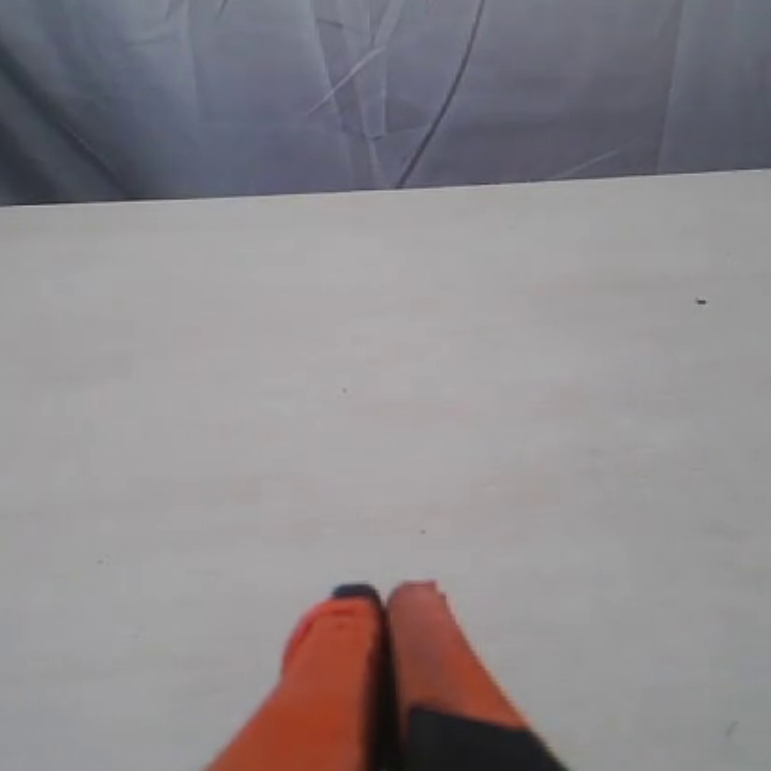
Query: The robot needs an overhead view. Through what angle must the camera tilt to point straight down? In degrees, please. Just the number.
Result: 56
